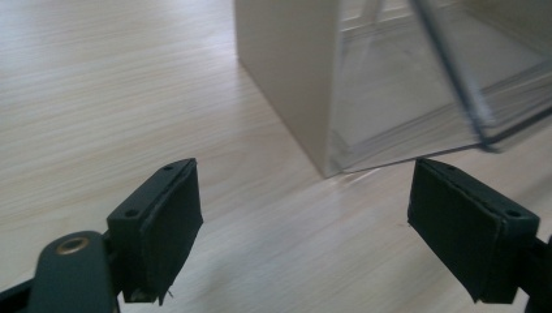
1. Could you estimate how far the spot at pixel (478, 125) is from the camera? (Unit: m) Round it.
0.08
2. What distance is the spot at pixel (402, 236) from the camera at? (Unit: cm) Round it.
14
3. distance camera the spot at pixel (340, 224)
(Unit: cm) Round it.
15
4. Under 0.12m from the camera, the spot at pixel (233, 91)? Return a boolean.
false
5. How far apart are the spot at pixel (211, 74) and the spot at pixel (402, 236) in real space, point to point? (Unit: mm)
165
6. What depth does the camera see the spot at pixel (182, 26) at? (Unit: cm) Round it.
24
